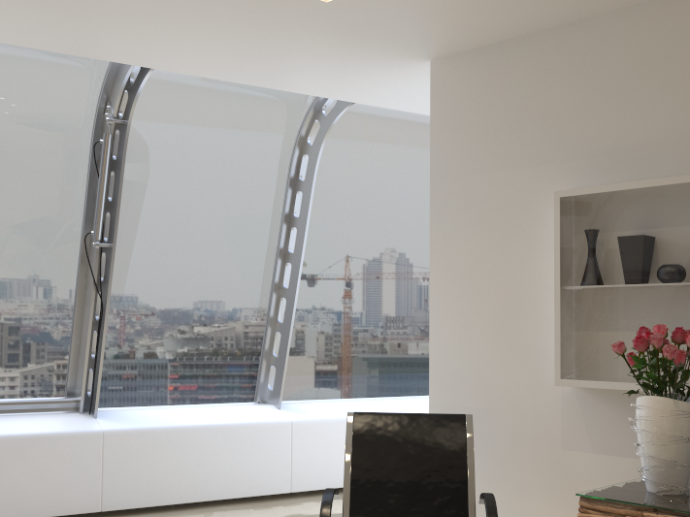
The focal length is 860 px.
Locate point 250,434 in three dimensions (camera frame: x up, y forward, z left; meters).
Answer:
(-1.38, 6.69, 0.74)

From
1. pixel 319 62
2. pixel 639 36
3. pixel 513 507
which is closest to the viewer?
pixel 639 36

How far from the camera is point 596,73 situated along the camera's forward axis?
4.21 meters

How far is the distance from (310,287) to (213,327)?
0.92m

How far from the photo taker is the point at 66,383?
641 centimetres

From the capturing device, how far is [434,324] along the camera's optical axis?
4800mm

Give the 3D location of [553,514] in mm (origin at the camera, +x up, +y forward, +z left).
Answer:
(-1254, 4204, -1021)

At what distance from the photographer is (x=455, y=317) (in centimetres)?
470

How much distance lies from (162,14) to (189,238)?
2674 millimetres

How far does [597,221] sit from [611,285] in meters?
0.30

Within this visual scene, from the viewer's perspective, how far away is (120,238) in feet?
20.9

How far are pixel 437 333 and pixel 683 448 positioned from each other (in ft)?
5.67

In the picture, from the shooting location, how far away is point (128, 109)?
5873 mm

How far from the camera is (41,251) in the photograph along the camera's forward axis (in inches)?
240

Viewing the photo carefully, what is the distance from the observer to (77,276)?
627 centimetres

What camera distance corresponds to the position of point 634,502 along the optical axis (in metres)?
3.12

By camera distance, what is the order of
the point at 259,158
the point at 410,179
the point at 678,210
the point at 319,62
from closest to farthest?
the point at 678,210 < the point at 319,62 < the point at 259,158 < the point at 410,179

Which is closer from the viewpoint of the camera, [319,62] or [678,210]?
[678,210]

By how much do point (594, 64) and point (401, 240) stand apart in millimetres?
3643

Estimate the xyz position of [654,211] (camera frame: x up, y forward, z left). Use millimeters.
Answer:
(201, 3780, -1342)

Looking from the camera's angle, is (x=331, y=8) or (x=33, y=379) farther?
(x=33, y=379)

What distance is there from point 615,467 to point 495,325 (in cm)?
93

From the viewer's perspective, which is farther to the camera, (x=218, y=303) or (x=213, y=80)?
(x=218, y=303)
